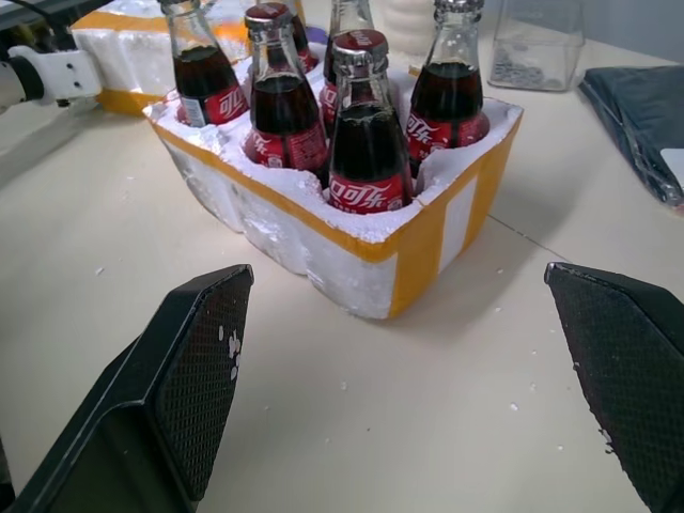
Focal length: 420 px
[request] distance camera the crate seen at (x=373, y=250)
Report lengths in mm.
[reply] 231
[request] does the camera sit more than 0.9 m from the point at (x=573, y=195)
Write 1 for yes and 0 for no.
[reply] 0
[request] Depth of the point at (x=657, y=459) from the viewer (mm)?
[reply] 65
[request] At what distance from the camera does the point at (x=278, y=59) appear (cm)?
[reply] 26.0
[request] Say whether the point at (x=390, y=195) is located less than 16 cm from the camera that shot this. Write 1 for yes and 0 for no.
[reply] 0
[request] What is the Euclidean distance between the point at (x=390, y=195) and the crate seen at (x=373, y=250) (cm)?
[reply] 3.8
